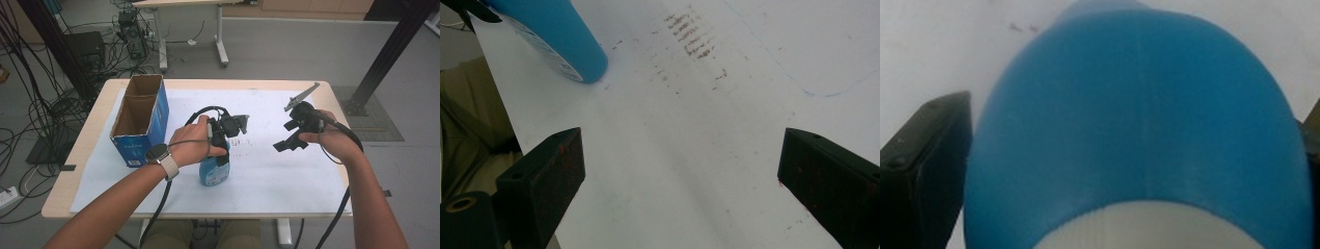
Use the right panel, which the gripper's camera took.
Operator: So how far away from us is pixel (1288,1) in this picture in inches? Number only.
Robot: 8.1
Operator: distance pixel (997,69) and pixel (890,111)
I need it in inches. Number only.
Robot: 2.7
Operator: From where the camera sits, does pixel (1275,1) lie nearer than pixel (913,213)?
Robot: No
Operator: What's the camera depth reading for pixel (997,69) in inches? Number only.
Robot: 8.3
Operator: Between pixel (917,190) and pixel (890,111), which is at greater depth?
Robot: pixel (890,111)
